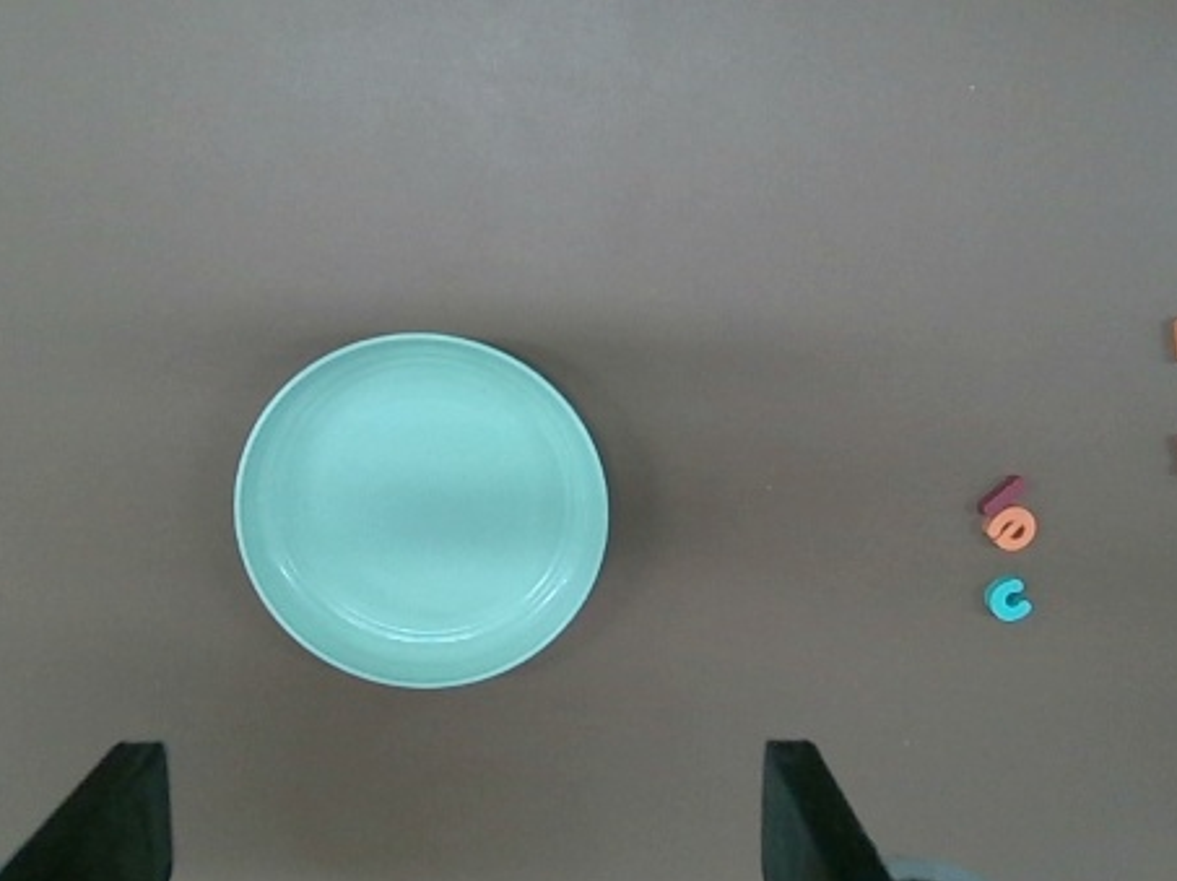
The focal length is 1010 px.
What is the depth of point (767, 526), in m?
0.562
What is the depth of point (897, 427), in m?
0.552
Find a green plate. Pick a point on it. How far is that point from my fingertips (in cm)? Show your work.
Where the fingertips would meet: pixel (469, 764), depth ≈ 16.4 cm
Green plate: pixel (417, 476), depth ≈ 54.8 cm
Forward = object depth - fingertip depth = 54.8 - 16.4 = 38.4 cm
Right of the fingertips ≈ -5.3 cm
Down from the fingertips ≈ -1.2 cm
Distance = √(forward² + right² + down²) = √(38.4² + (-5.3)² + (-1.2)²) = 38.8 cm
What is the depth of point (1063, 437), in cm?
55.4
